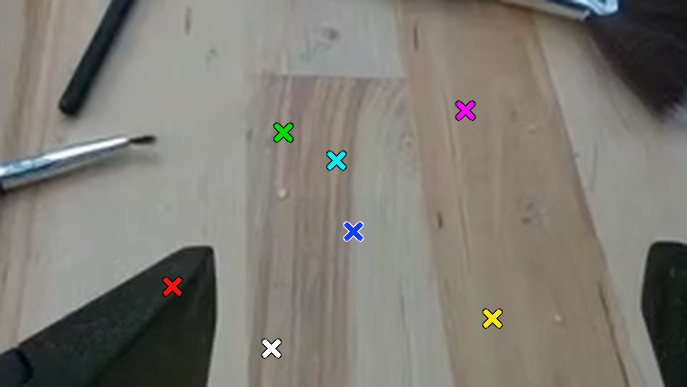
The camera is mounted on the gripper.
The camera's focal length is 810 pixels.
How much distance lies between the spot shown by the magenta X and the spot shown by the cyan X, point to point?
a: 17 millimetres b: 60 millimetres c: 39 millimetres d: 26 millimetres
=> c
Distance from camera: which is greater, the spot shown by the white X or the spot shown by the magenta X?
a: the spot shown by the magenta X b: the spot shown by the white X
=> a
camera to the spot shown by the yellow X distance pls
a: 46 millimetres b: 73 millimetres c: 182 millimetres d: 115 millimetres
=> c
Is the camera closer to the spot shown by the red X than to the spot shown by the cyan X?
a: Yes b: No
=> a
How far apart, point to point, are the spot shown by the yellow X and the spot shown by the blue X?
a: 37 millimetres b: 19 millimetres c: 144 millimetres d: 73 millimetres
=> a
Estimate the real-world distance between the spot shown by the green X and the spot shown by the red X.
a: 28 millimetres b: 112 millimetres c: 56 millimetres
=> b
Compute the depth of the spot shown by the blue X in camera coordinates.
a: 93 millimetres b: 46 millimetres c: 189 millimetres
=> c
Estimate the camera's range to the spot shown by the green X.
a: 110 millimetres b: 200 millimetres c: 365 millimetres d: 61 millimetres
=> b
